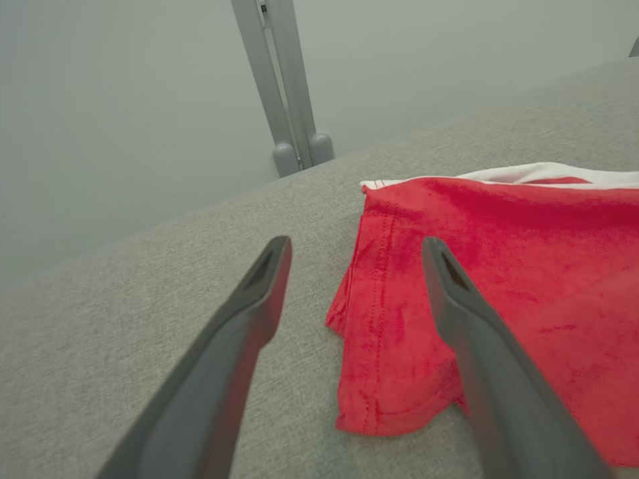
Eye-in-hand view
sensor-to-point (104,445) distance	6.3 in
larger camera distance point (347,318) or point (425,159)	point (425,159)
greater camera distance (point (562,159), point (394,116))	point (394,116)
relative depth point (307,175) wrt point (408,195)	4.5 in
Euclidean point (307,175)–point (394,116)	15.8 in
